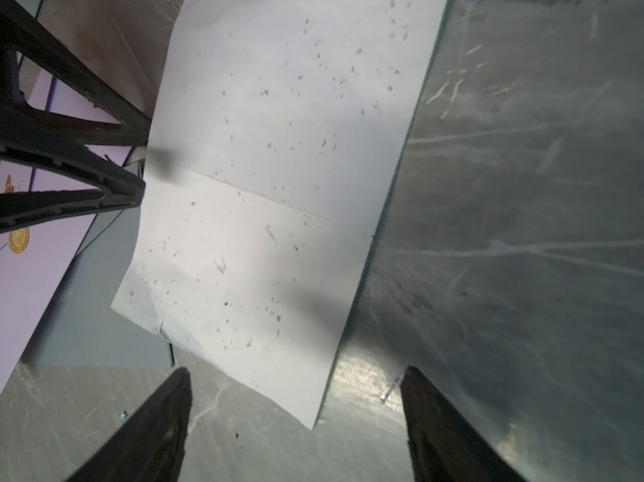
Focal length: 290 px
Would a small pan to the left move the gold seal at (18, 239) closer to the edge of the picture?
no
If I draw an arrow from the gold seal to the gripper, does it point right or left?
right
